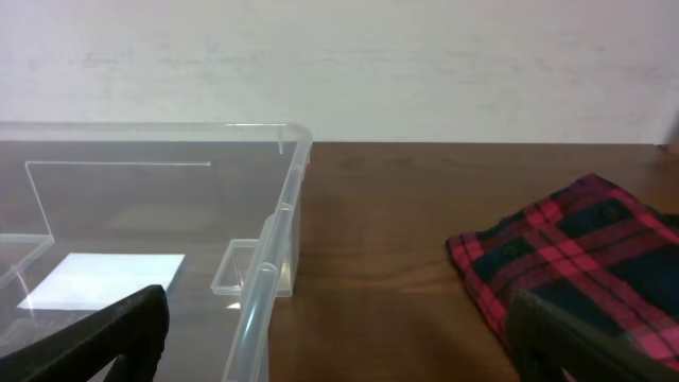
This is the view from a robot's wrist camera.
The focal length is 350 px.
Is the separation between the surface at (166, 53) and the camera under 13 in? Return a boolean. False
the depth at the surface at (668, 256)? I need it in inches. I'd estimate 9.0 in.
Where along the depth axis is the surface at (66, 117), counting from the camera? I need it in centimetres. About 58.1 cm from the camera.
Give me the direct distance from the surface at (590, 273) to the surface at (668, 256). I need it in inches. Best guess: 1.9 in.
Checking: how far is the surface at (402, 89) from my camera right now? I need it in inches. Depth: 22.2 in.
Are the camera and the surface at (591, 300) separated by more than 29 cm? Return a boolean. False
